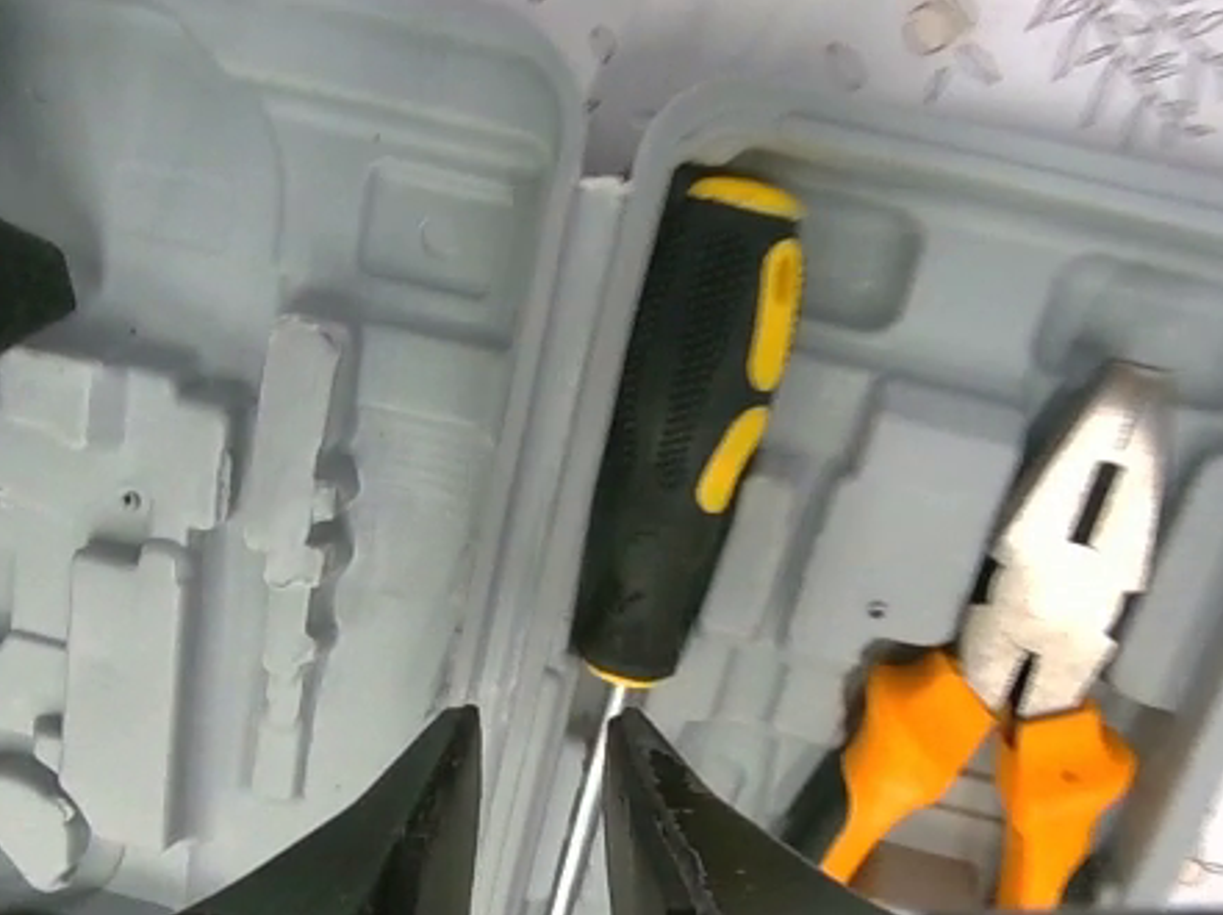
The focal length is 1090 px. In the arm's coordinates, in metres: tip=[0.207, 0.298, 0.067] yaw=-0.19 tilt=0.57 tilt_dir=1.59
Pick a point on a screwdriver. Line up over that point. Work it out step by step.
Screwdriver: pixel (716, 311)
Spot straight below the gripper: (574, 633)
Offset right in the image: about 0.021 m
Offset up in the image: about 0.054 m
Image right, in the arm's axes = (cos(yaw), sin(yaw)) = (cos(-0.19), sin(-0.19)) = (0.982, -0.189)
Image up, in the arm's axes = (-sin(yaw), cos(yaw)) = (0.189, 0.982)
Move = offset right * image right + offset up * image up = 0.021 * (0.982, -0.189) + 0.054 * (0.189, 0.982) = (0.031, 0.049) m
Target = tip + move = (0.207, 0.298) + (0.031, 0.049) = (0.238, 0.347) m
Distance to move = sqrt(0.031^2 + 0.049^2) = 0.058 m
Lined up to begin with (within 0.02 m)? 0.058 >= 0.02, so no
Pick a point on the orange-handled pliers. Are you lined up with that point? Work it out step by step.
Orange-handled pliers: pixel (1074, 547)
Spot straight below the gripper: (574, 633)
Offset right in the image: about 0.080 m
Offset up in the image: about 0.017 m
Image right, in the arm's axes = (cos(yaw), sin(yaw)) = (cos(-0.19), sin(-0.19)) = (0.982, -0.189)
Image up, in the arm's axes = (-sin(yaw), cos(yaw)) = (0.189, 0.982)
Move = offset right * image right + offset up * image up = 0.080 * (0.982, -0.189) + 0.017 * (0.189, 0.982) = (0.082, 0.002) m
Target = tip + move = (0.207, 0.298) + (0.082, 0.002) = (0.289, 0.300) m
Distance to move = sqrt(0.082^2 + 0.002^2) = 0.082 m
Lined up (within 0.02 m)? 0.082 >= 0.02, so no
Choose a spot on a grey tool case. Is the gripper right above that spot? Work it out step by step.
Grey tool case: pixel (248, 519)
Spot straight below the gripper: (574, 633)
Offset right in the image: about -0.059 m
Offset up in the image: about 0.017 m
Image right, in the arm's axes = (cos(yaw), sin(yaw)) = (cos(-0.19), sin(-0.19)) = (0.982, -0.189)
Image up, in the arm's axes = (-sin(yaw), cos(yaw)) = (0.189, 0.982)
Move = offset right * image right + offset up * image up = -0.059 * (0.982, -0.189) + 0.017 * (0.189, 0.982) = (-0.055, 0.028) m
Target = tip + move = (0.207, 0.298) + (-0.055, 0.028) = (0.152, 0.326) m
Distance to move = sqrt((-0.055)^2 + 0.028^2) = 0.062 m
Lined up (within 0.02 m)? 0.062 >= 0.02, so no
